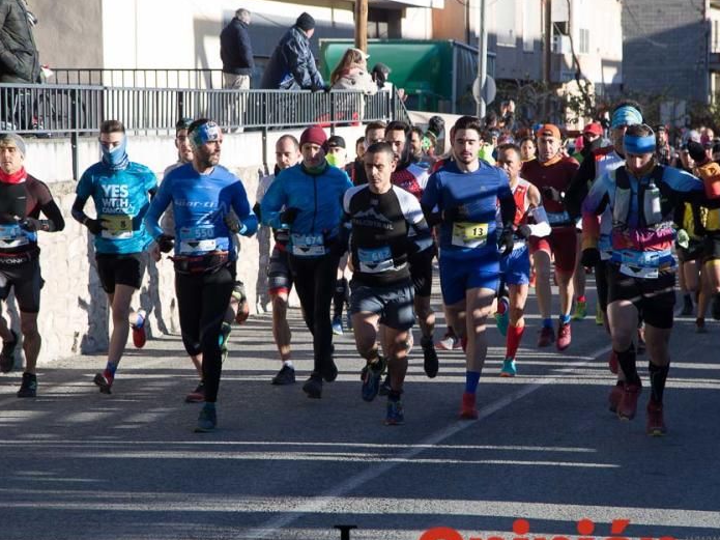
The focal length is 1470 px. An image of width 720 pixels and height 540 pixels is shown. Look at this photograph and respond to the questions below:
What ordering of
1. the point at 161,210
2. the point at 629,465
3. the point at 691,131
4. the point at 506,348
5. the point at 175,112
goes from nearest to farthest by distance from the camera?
1. the point at 629,465
2. the point at 161,210
3. the point at 506,348
4. the point at 175,112
5. the point at 691,131

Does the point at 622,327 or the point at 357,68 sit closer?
the point at 622,327

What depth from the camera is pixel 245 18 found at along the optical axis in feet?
65.3

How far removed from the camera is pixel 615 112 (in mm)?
11472

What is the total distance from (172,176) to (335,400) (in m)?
2.18

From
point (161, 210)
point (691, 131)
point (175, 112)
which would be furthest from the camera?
point (691, 131)

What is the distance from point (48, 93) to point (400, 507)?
25.5ft

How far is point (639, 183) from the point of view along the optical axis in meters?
9.85

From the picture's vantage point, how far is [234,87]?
20.3 meters

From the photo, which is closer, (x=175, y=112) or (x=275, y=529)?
(x=275, y=529)

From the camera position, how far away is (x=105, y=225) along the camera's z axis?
38.0ft

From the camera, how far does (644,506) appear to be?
7.67 metres

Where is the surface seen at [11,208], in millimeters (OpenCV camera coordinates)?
(-2669, -469, 11261)

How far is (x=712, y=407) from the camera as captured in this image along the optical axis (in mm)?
10760

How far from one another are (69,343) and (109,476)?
536 centimetres

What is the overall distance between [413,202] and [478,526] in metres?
3.54

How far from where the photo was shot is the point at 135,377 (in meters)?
12.4

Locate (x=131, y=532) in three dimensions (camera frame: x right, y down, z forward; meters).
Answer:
(-1.11, 1.28, 7.16)

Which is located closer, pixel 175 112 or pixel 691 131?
pixel 175 112

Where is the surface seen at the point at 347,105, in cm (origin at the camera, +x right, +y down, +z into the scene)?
(-19, -255, 2272)

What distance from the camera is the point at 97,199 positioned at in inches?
460

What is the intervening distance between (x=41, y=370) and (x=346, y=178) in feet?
11.0

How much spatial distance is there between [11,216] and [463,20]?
33.3 meters
